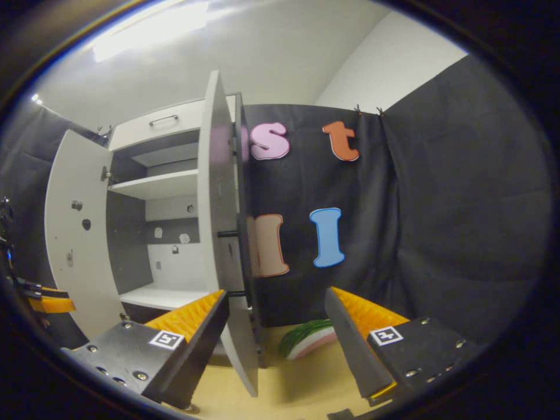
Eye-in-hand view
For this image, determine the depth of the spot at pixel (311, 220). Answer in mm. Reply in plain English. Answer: From the viewpoint of this photo, the spot at pixel (311, 220) is 852 mm away.
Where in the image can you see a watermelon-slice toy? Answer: (308, 338)
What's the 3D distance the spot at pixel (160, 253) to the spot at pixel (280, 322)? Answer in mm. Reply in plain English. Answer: The distance separating the spot at pixel (160, 253) and the spot at pixel (280, 322) is roughly 712 mm.
